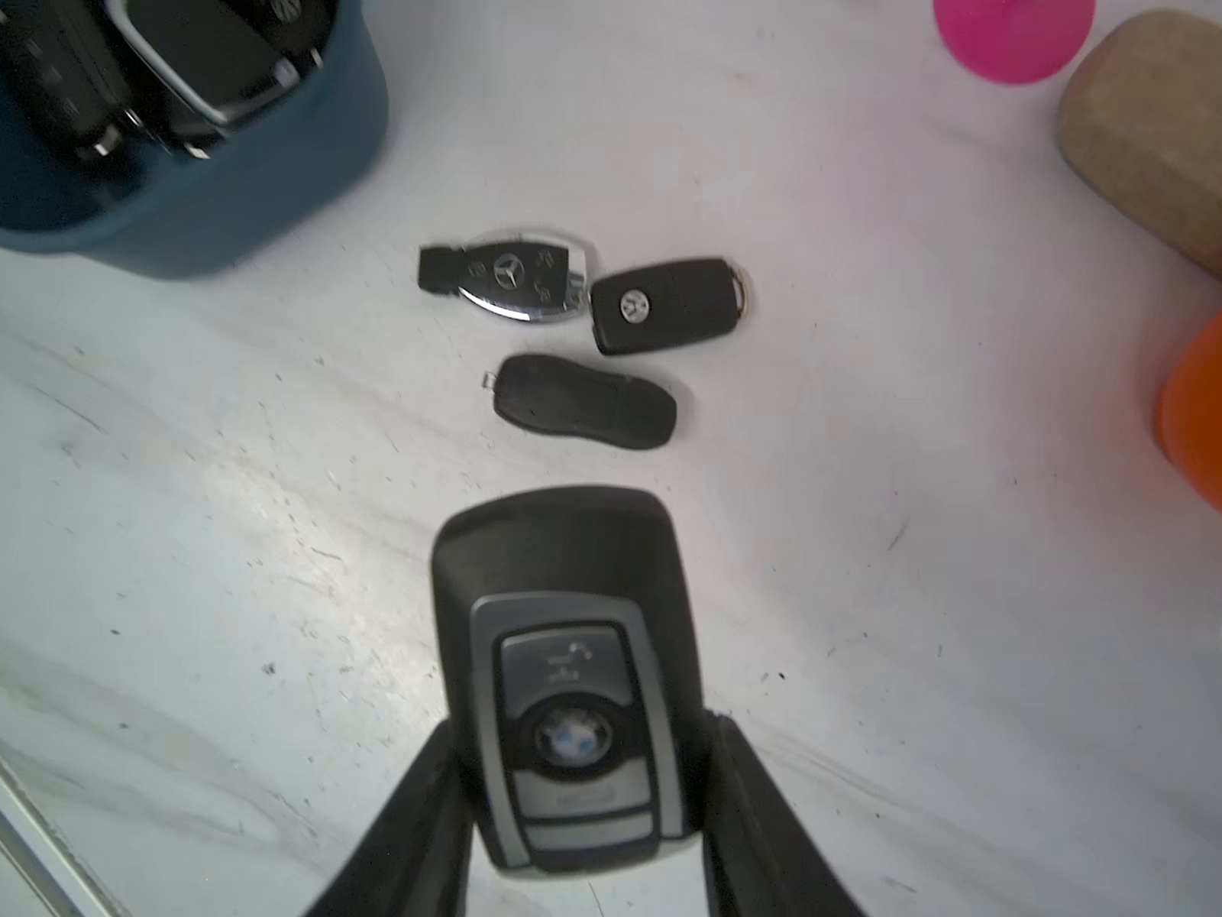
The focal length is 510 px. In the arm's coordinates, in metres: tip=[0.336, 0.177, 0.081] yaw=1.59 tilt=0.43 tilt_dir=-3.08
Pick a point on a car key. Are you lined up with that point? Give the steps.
Car key: at (561, 635)
Going straight down, the gripper lands at: (590, 751)
Error right in the picture ≈ -0.004 m
Error up in the picture ≈ 0.029 m
Picture right, in the arm's axes = (cos(yaw), sin(yaw)) = (cos(1.59), sin(1.59)) = (-0.019, 1.000)
Picture up, in the arm's axes = (-sin(yaw), cos(yaw)) = (-1.000, -0.019)
Move = error right * picture right + error up * picture up = -0.004 * (-0.019, 1.000) + 0.029 * (-1.000, -0.019) = (-0.029, -0.005) m
Goal = tip + move = (0.336, 0.177) + (-0.029, -0.005) = (0.307, 0.172) m
Length of the move = sqrt((-0.029)^2 + (-0.005)^2) = 0.029 m
Lined up (within 0.02 m)? 0.029 >= 0.02, so no
